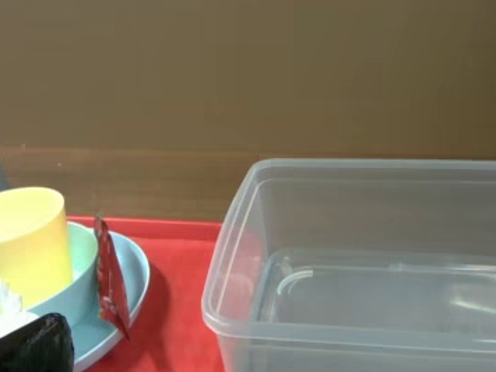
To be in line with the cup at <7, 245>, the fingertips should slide 18.0 cm left.
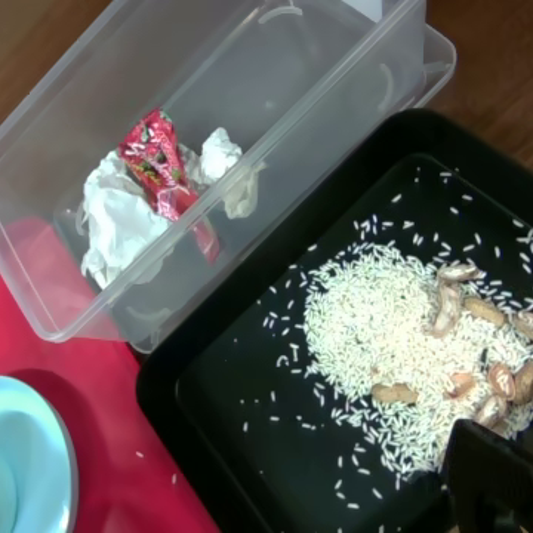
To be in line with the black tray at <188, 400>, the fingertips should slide 2.0 cm left.
